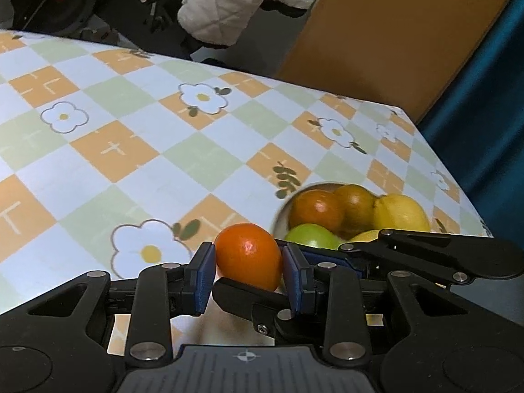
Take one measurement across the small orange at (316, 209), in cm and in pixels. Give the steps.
True size ~ 4.3 cm
Endpoints: (291, 207), (344, 213)
Size in pixels = sqrt((344 - 291)**2 + (213 - 207)**2) = 53 px
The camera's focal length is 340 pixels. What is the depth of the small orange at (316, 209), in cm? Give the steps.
Depth = focal length * true size / size in pixels = 340 * 4.3 / 53 = 27.6 cm
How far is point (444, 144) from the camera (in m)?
0.640
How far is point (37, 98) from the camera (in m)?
0.266
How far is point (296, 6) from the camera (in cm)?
73.2
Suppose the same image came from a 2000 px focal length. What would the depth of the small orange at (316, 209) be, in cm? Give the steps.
Depth = focal length * true size / size in pixels = 2000 * 4.3 / 53 = 162.3 cm
